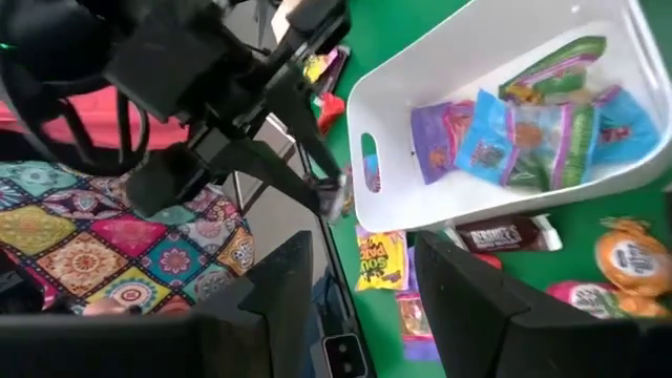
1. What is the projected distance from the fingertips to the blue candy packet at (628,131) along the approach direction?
About 0.100 m.
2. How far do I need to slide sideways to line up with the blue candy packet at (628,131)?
0.162 m to the right, more or less.
